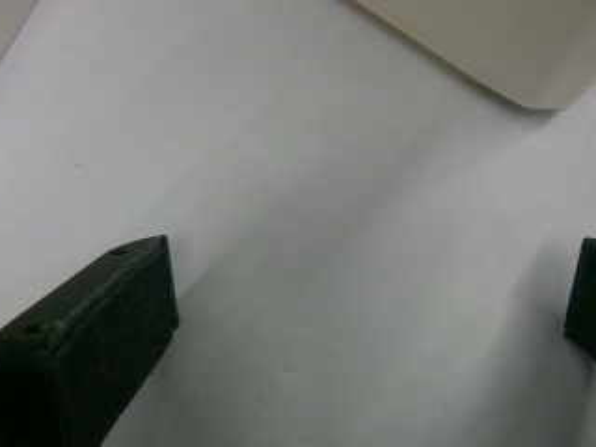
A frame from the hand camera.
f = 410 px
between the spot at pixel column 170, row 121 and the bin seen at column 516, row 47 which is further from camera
The spot at pixel column 170, row 121
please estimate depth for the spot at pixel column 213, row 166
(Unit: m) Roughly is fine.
0.12 metres
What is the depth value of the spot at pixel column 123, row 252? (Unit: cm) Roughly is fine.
8 centimetres
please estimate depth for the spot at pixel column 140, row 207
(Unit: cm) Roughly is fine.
12 centimetres
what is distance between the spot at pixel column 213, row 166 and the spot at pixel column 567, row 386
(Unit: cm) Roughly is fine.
11 centimetres
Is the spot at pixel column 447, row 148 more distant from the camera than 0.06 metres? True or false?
True
